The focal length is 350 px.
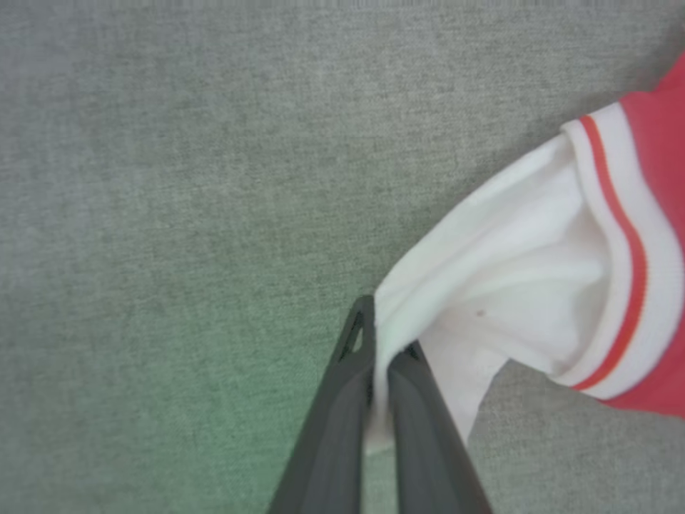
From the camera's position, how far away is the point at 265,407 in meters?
0.13

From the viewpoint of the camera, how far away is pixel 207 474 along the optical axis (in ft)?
0.43

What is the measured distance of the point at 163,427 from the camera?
132mm

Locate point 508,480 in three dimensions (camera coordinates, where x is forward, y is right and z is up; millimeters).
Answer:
(128, 63, -86)

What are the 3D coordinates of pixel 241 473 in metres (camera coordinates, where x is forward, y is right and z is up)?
(0.130, -0.036, -0.077)

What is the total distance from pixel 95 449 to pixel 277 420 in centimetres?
6.6

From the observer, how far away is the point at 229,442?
0.13m

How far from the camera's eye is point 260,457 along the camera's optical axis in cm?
13.0

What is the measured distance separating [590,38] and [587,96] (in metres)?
0.02

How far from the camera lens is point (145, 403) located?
131 mm

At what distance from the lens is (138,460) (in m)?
0.13

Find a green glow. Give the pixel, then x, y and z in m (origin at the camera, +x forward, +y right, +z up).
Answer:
[236, 400], at (0.129, -0.037, -0.050)

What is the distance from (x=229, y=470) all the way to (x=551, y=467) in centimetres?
12.0

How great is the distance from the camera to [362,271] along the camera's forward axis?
12.1cm

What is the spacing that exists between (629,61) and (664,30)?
0.067 feet
